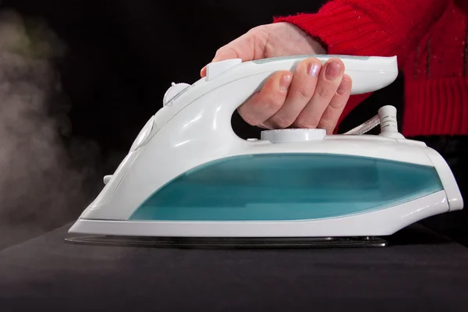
1. What's the span of the iron soleplate along its longest direction (cm)? No need to be exact. Just the number.
23
2. Tell me if the white steam iron @ (265,171) would slide into a 29 centimeters opening without touching the sides. True or false?
True.
